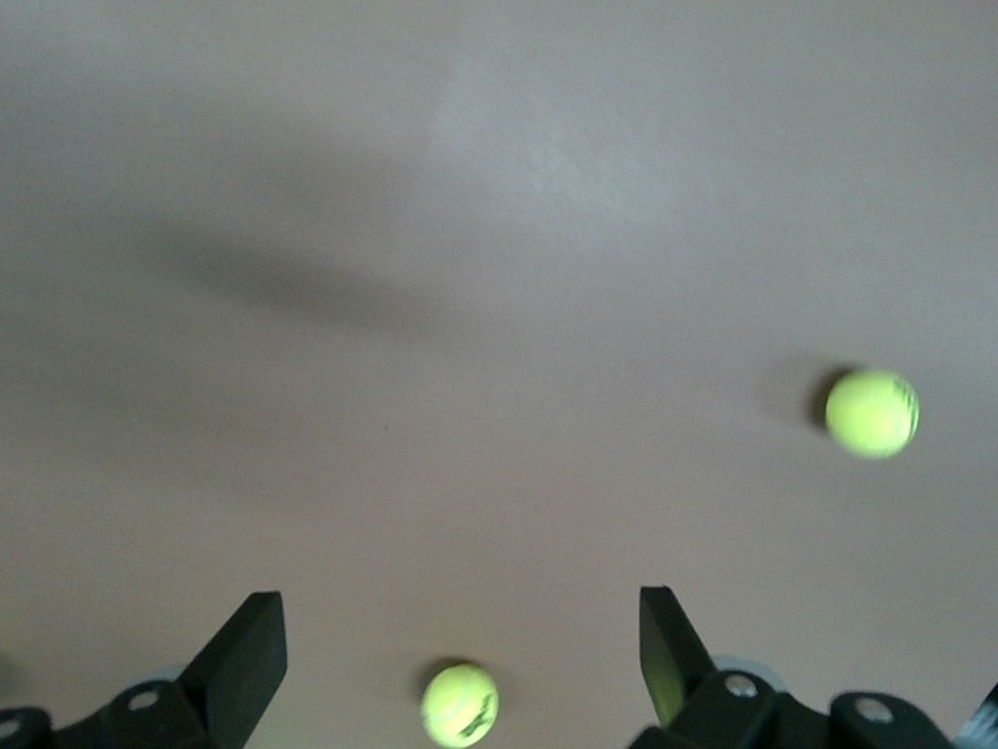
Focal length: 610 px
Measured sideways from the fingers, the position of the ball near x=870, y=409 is 30.9 centimeters right.
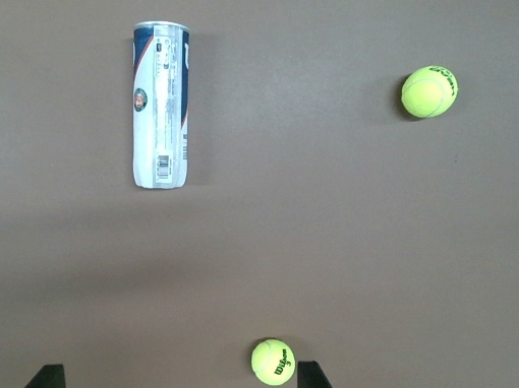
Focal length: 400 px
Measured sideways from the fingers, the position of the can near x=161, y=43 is 4.4 centimeters left.
